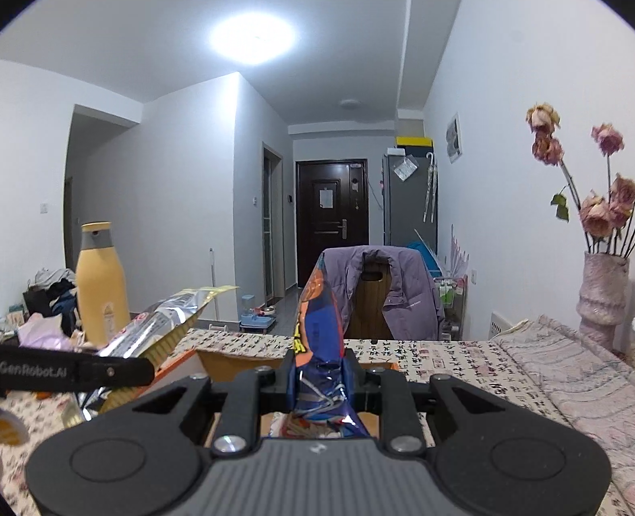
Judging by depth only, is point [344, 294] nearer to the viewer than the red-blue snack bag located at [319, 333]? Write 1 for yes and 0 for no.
0

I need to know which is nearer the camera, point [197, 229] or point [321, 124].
point [197, 229]

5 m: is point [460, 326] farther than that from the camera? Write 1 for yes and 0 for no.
0

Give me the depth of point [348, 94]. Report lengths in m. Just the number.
3.48

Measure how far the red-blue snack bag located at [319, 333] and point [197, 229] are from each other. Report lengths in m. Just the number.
3.05

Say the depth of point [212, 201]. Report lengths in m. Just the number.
2.85

